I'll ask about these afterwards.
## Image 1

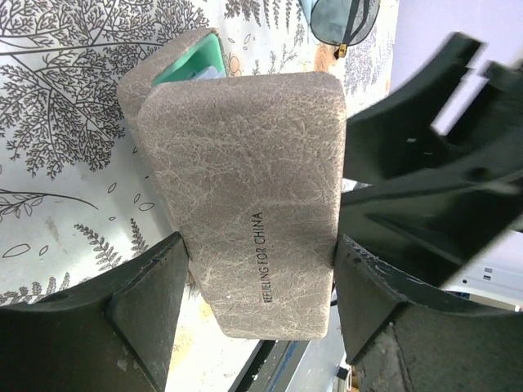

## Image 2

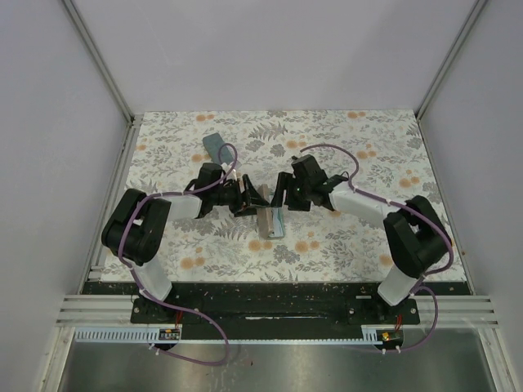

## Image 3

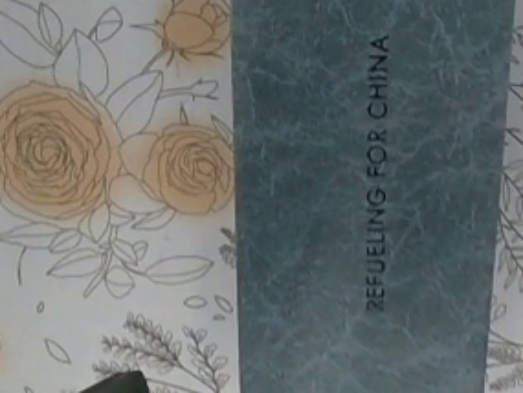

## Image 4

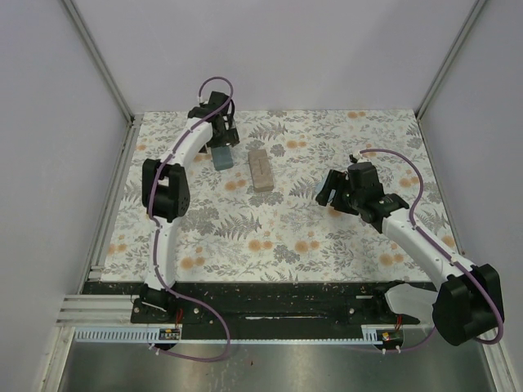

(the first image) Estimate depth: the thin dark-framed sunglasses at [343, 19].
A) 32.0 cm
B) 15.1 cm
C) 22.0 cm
A
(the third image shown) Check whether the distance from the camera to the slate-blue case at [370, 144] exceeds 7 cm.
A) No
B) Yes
B
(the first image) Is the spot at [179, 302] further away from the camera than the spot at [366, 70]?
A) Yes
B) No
B
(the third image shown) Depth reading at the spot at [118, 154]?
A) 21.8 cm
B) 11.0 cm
A
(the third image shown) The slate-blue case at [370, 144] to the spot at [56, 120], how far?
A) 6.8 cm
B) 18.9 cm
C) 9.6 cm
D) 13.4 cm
C
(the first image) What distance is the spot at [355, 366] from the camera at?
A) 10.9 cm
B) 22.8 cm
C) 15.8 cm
A
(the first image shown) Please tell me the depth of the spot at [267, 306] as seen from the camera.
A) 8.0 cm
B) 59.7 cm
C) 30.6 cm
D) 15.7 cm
D
